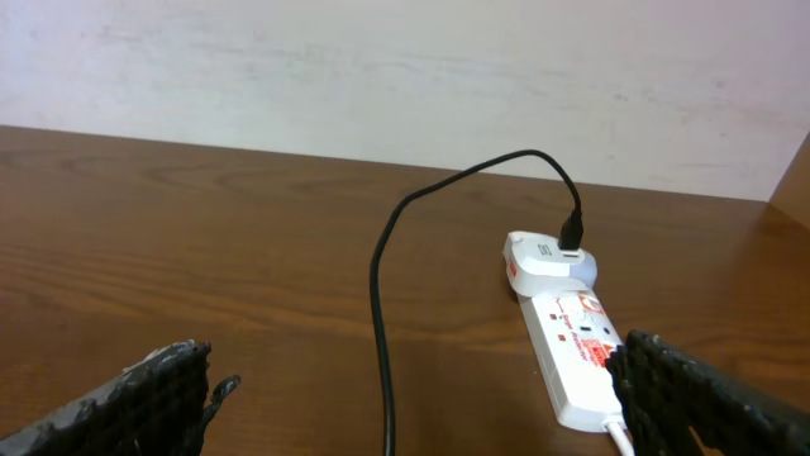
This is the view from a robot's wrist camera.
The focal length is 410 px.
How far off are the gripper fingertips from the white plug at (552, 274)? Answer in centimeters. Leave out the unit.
27.4

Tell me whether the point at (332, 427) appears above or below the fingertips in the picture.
below

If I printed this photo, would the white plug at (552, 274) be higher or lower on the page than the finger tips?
higher

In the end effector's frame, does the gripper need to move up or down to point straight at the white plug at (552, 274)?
down

